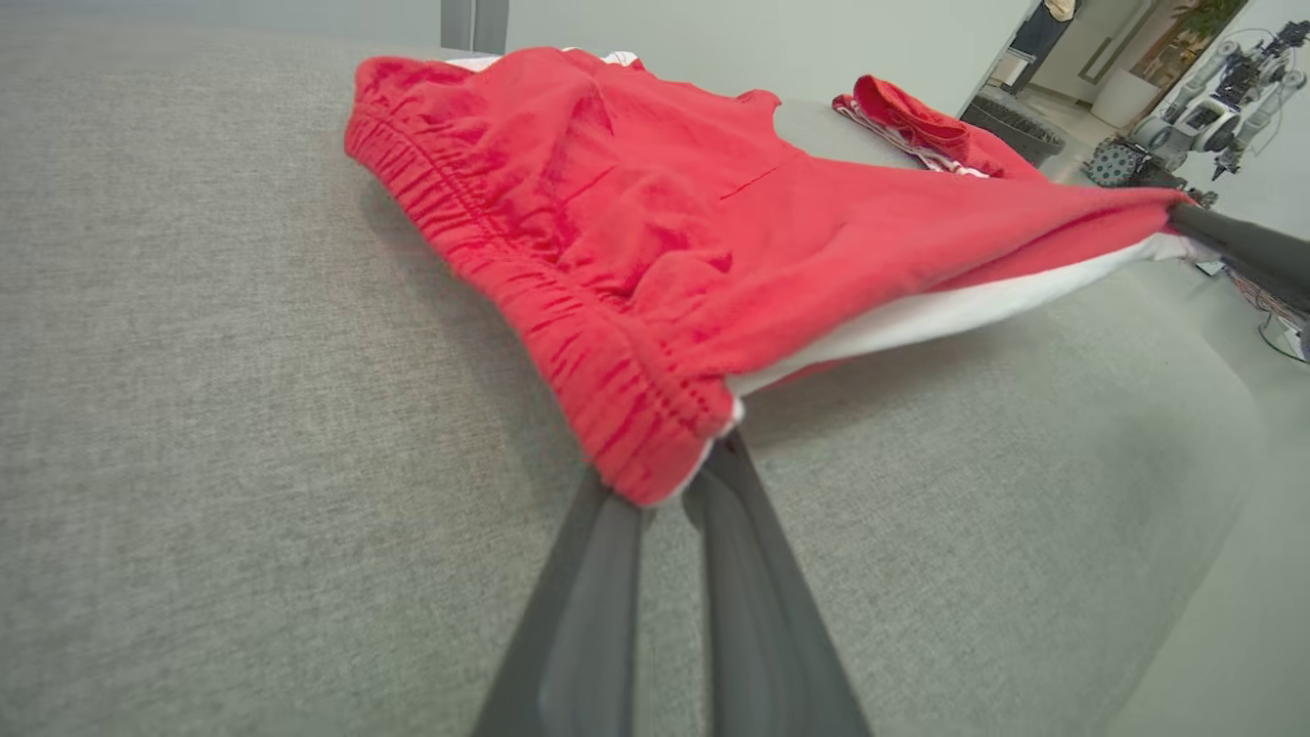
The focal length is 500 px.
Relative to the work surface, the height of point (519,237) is 23 millimetres.
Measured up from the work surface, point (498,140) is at 30 millimetres.
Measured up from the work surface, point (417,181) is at 23 millimetres.
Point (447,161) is 27 millimetres above the work surface.
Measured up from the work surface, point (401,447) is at 0 millimetres.
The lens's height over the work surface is 135 millimetres.
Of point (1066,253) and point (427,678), point (1066,253) is higher.
